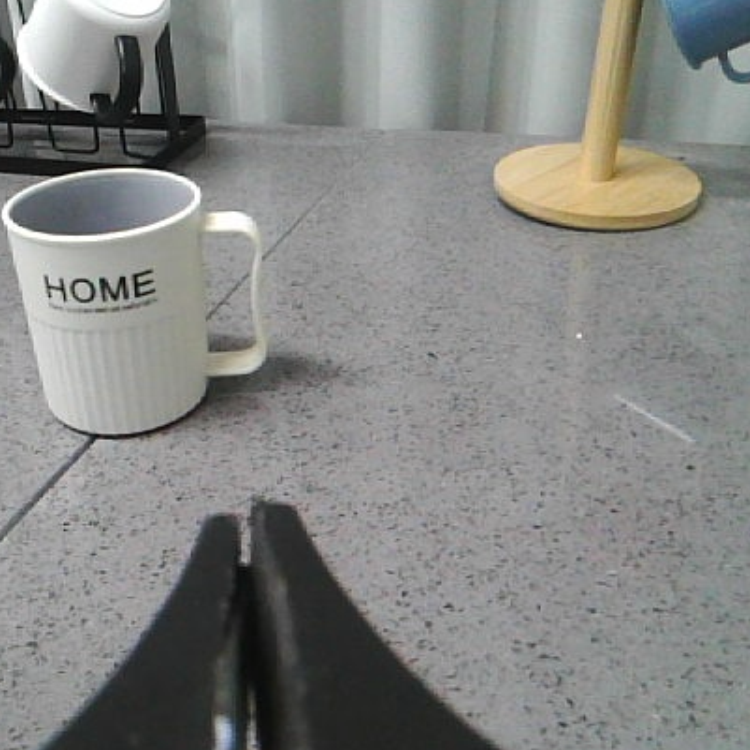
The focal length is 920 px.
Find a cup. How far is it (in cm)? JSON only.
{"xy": [103, 240], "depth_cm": 35.1}
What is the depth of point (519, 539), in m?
0.33
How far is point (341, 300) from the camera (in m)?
0.50
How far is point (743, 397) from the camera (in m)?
0.40
